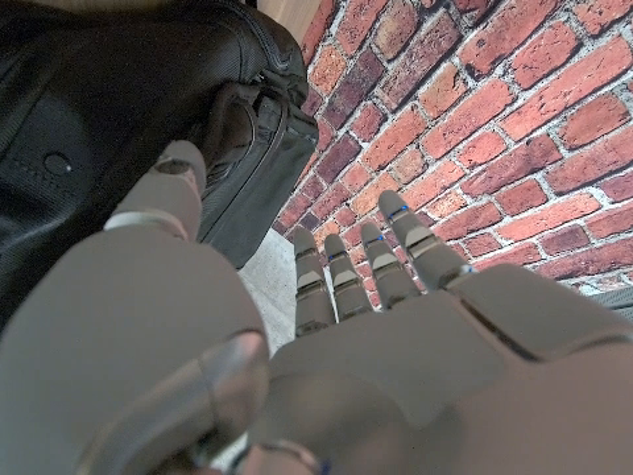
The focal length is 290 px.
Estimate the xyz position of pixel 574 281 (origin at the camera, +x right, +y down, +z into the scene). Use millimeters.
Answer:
(598, 95, 676)

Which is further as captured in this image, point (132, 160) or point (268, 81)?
point (268, 81)

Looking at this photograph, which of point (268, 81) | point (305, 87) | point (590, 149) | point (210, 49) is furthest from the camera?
point (590, 149)

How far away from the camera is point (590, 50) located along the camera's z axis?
0.440 metres

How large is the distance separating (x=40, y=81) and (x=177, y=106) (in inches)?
2.61

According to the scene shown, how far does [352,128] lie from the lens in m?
0.718

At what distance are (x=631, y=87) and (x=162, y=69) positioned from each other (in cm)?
63.4

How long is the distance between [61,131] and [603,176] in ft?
2.470

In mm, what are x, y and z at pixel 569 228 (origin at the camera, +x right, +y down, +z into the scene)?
(534, -16, 619)

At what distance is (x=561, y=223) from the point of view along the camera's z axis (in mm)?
618

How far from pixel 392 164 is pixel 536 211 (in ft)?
1.053

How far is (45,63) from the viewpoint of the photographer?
0.523ft

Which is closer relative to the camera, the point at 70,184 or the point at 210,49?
the point at 70,184

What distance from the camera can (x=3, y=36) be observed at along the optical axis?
0.499 ft

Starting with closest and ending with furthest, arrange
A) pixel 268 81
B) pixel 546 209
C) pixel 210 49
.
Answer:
1. pixel 210 49
2. pixel 268 81
3. pixel 546 209

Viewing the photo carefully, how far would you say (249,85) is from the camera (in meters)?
0.275

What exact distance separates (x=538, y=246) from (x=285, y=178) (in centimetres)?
60.4

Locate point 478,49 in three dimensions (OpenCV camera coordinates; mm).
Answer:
(271, -289, 498)

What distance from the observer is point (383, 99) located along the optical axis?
0.635 m

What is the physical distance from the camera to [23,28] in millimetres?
158

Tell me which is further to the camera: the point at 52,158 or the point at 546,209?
the point at 546,209

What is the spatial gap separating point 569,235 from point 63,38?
0.830m

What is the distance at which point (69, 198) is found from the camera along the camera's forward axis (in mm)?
175
